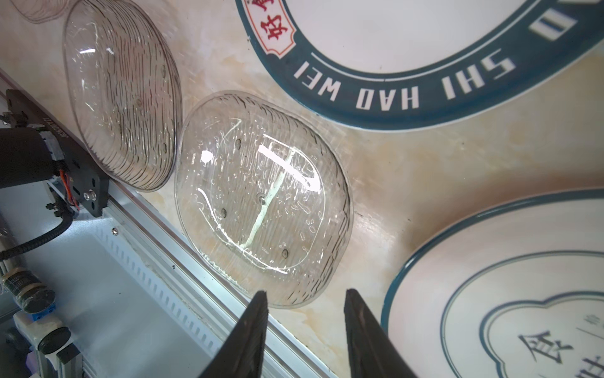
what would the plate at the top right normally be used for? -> serving food
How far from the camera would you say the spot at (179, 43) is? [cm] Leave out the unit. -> 16.4
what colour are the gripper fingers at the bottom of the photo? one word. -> black
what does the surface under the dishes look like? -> it has a mottled, marble-like pattern in beige tones.
